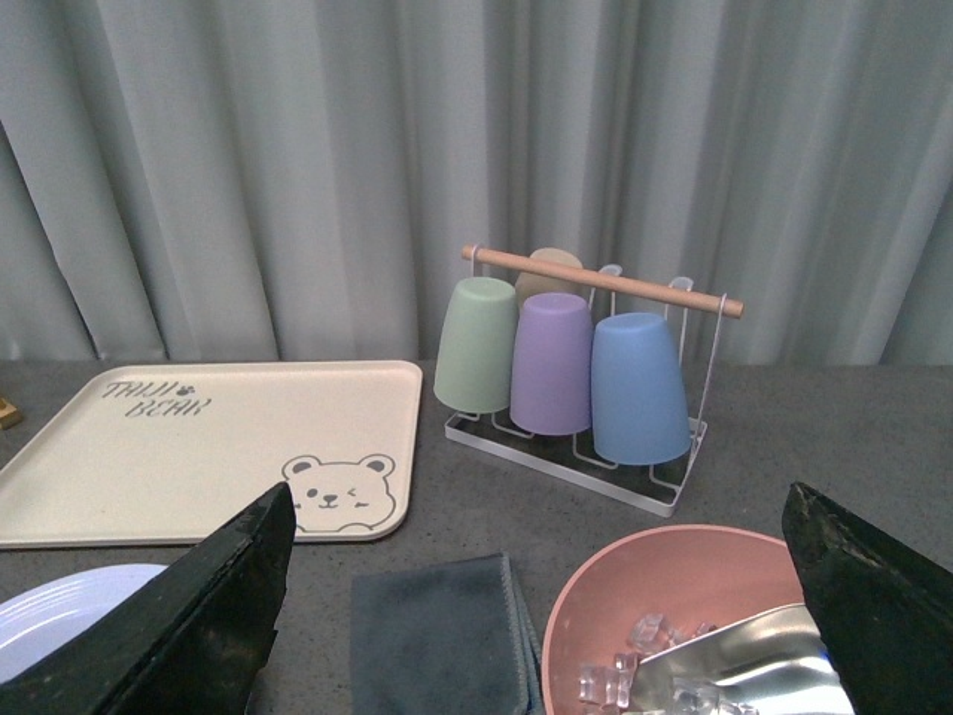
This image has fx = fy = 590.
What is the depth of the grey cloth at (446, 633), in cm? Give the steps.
True size ≈ 12.6 cm
Edges: (350, 633), (535, 633)
Apparent size = 535 - 350 = 185 px
Depth = focal length × true size / apparent size = 590 × 12.6 / 185 = 40.2 cm
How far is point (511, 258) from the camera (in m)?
0.560
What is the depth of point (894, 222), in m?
0.651
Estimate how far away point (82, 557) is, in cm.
47.7
